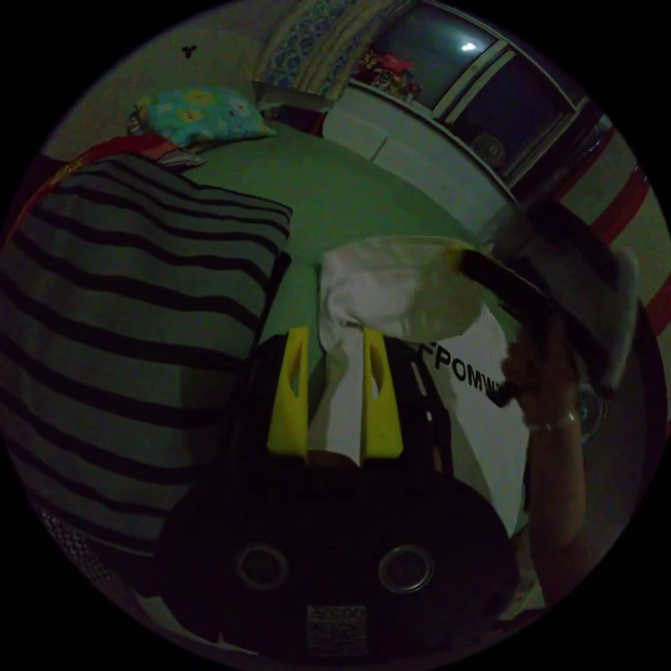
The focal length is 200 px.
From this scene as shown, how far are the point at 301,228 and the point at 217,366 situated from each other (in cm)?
37.3

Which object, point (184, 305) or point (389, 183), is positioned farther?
point (389, 183)

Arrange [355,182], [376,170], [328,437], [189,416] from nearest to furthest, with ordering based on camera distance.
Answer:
[189,416]
[328,437]
[355,182]
[376,170]

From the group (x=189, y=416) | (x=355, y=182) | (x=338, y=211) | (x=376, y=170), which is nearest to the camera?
(x=189, y=416)

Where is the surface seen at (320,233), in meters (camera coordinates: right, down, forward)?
(-0.043, -0.250, 0.410)

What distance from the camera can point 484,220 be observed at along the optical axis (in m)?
1.25

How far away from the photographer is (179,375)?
0.12 m

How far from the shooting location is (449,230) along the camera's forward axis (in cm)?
95.8

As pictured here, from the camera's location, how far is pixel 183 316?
0.14m

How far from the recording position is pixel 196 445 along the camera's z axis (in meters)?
0.12

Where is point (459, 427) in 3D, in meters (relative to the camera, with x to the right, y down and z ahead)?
(0.247, 0.173, 0.338)

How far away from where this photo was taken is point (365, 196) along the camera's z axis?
25.01 inches

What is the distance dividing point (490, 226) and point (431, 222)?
1029 mm

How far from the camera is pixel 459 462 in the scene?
30.6 cm

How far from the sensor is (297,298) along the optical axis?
312 mm

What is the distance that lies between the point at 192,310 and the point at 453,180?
1.84 m

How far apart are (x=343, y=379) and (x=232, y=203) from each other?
0.30 m

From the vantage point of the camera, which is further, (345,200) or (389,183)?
(389,183)

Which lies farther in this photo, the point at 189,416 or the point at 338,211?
the point at 338,211

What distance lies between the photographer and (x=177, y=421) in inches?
4.36

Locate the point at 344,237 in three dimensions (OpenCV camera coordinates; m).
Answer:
(0.012, -0.254, 0.438)

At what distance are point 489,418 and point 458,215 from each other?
65.95 inches

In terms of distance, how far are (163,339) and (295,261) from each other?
27.8 centimetres
